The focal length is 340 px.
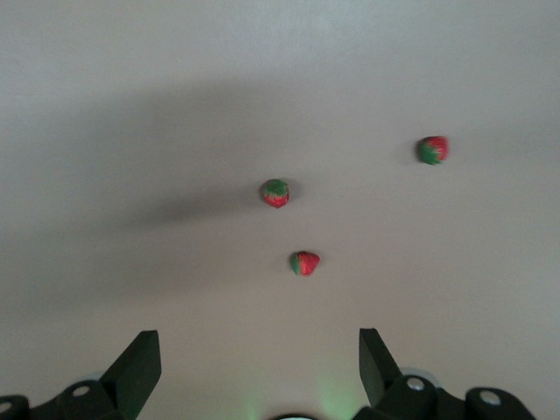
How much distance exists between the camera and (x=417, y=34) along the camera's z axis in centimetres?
35.2

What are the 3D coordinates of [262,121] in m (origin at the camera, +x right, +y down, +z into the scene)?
(-0.022, -0.103, 0.386)

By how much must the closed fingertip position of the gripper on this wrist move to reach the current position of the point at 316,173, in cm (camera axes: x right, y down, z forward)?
(5.2, -10.6, 25.1)

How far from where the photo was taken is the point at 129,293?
0.481 meters

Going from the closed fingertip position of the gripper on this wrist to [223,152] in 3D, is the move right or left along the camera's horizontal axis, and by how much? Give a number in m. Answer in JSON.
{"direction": "left", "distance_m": 0.058}

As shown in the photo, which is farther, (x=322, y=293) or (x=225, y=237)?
(x=322, y=293)

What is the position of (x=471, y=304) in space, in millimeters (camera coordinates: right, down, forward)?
(288, 143, 512)

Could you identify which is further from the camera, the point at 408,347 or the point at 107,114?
the point at 408,347

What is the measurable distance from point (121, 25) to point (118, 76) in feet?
0.162

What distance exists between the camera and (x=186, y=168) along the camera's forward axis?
40.6 cm

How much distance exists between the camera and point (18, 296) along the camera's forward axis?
0.476 metres

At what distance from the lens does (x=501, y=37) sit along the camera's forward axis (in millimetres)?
356

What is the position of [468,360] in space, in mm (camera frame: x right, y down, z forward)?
(313, 251, 564)

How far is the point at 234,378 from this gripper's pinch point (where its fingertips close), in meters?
0.460

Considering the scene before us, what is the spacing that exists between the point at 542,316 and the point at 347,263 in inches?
13.15

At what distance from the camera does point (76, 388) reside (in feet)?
0.338

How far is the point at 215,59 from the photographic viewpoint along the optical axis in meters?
0.356

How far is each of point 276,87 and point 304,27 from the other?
66mm

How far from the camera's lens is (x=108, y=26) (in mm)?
339

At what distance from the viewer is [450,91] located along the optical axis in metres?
0.378

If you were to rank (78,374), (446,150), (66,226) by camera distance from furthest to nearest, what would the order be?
1. (78,374)
2. (66,226)
3. (446,150)

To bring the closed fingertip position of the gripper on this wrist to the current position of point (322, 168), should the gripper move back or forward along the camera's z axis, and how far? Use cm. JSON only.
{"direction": "forward", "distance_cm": 24.9}

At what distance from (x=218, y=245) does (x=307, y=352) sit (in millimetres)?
238

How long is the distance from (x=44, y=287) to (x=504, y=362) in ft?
2.407

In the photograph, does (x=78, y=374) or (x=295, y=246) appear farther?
(x=78, y=374)

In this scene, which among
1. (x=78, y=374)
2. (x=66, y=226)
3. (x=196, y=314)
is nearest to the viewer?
(x=66, y=226)

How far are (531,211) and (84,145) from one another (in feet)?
1.867
